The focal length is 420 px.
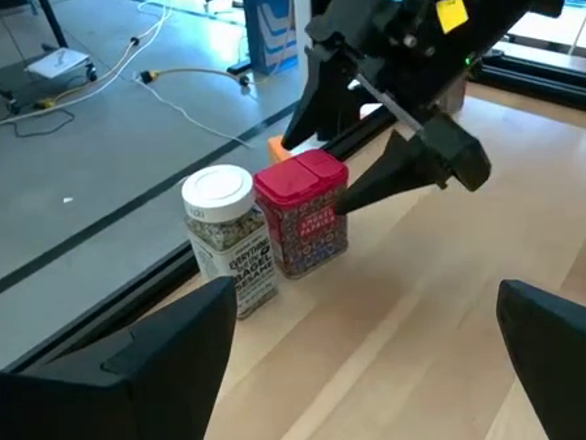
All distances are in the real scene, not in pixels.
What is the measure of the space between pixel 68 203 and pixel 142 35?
2.124 meters

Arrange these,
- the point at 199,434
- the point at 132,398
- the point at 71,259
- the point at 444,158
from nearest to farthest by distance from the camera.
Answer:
the point at 132,398
the point at 199,434
the point at 444,158
the point at 71,259

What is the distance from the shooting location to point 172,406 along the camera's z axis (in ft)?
0.242

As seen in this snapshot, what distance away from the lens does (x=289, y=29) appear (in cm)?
276.4

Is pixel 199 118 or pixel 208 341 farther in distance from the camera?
pixel 199 118

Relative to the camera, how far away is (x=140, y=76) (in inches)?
114.86

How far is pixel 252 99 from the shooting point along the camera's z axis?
101.02 inches

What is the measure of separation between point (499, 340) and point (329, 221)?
0.150 meters

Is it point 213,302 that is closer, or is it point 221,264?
point 213,302

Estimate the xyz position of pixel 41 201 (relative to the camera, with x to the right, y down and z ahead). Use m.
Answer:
(-1.119, -0.081, 1.944)

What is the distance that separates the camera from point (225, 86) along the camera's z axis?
8.945ft

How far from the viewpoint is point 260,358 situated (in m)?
0.294

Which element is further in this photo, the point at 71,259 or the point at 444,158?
the point at 71,259

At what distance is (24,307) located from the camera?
148.6 centimetres

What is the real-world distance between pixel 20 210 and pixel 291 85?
1619 millimetres

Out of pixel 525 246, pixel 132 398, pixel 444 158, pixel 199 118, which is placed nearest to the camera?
pixel 132 398

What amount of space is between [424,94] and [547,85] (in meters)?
0.358

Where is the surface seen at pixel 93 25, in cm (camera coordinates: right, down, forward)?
(-171.7, -168.0, 375.2)

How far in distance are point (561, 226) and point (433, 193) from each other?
0.117 metres

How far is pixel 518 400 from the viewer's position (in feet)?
0.834

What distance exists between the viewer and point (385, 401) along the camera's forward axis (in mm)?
263

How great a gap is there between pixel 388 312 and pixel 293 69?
9.059ft

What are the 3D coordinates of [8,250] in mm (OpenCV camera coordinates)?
(-1116, 119, 1718)
